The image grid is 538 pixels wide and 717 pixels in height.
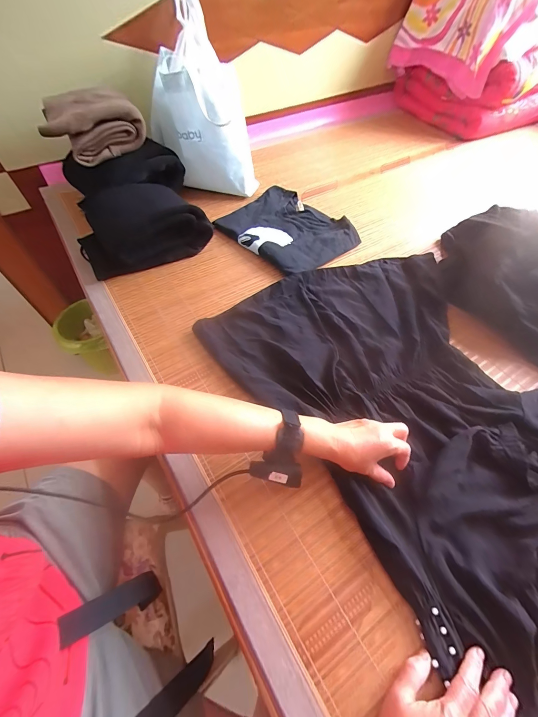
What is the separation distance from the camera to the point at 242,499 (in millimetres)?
430

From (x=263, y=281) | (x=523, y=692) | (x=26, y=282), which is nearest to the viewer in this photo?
(x=523, y=692)

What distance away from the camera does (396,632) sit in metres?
0.352

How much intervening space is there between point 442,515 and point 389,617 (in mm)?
141

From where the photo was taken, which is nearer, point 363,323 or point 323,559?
point 323,559

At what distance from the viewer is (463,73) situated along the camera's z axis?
1053 mm

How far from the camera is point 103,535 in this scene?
495mm

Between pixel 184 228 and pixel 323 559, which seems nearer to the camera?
pixel 323 559

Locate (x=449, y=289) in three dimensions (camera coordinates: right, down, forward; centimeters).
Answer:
(38.5, -14.7, 63.6)

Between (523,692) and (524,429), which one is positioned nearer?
(523,692)

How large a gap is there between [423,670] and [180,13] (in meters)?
1.387

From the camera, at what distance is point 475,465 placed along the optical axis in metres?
0.437

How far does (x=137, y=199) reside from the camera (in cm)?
72.9

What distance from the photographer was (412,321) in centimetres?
59.3

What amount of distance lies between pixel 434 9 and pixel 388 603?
1.715m

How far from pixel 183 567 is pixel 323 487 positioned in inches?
26.32

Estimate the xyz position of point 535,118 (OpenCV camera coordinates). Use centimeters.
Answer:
(105.3, -94.8, 117.5)

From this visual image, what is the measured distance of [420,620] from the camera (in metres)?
0.348

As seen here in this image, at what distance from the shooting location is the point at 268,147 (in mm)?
1052

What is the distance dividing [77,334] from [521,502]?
141.0 centimetres

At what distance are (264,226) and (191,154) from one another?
0.275m

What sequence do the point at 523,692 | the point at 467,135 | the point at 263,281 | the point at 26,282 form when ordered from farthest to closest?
the point at 467,135
the point at 26,282
the point at 263,281
the point at 523,692

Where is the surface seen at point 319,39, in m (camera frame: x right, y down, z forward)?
(0.171, -1.076, 1.003)
